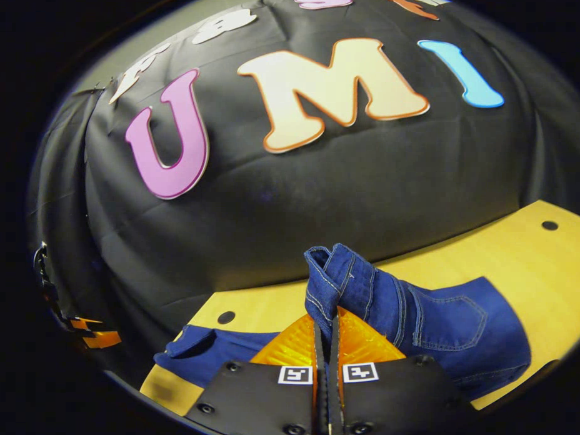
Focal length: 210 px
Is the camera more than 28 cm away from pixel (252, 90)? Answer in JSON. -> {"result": true}
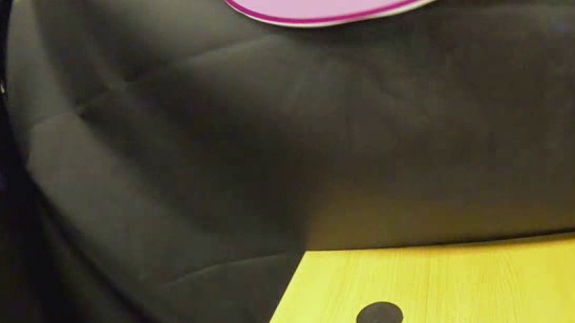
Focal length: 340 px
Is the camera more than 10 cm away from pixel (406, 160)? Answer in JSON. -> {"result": true}
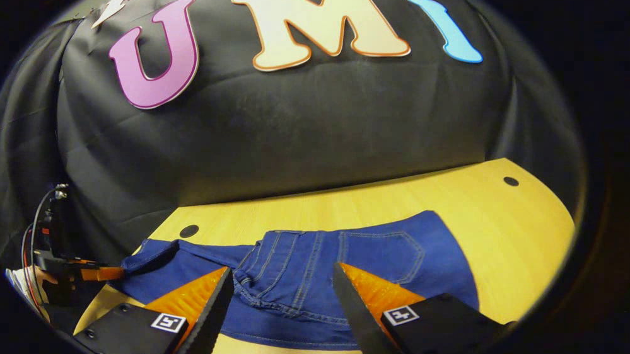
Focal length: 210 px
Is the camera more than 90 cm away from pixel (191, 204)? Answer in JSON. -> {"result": false}
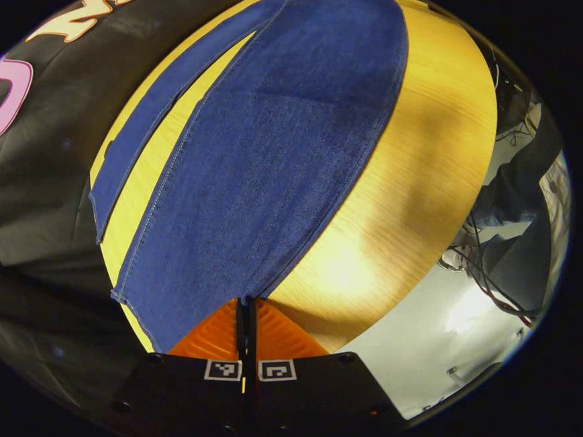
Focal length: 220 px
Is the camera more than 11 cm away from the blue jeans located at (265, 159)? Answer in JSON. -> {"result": true}
